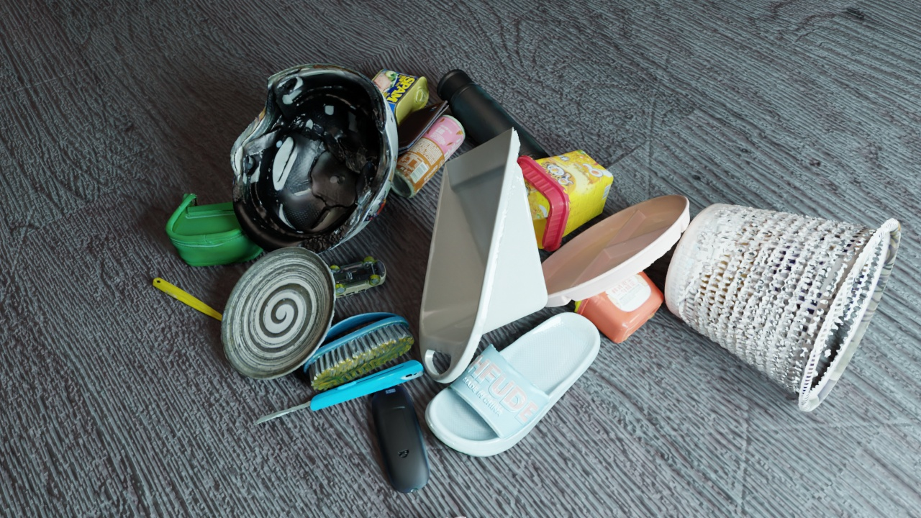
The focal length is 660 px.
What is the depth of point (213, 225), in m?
0.94
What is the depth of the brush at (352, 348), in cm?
84.2
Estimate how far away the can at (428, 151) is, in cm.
103.8
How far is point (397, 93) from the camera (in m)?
1.10
